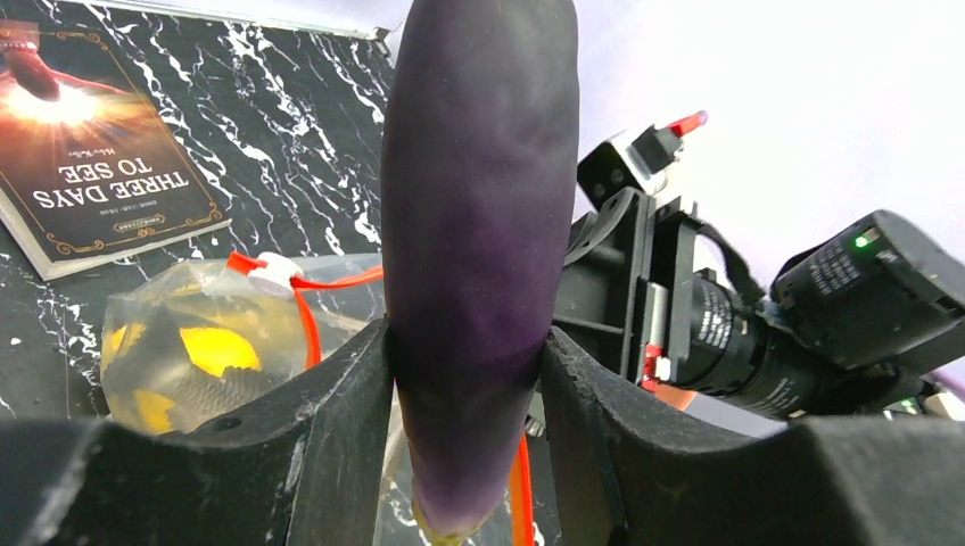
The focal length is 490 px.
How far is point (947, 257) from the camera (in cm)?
20.2
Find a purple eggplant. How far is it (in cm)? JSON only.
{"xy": [480, 158], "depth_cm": 10.2}
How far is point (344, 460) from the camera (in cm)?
9.0
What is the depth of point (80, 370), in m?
0.322
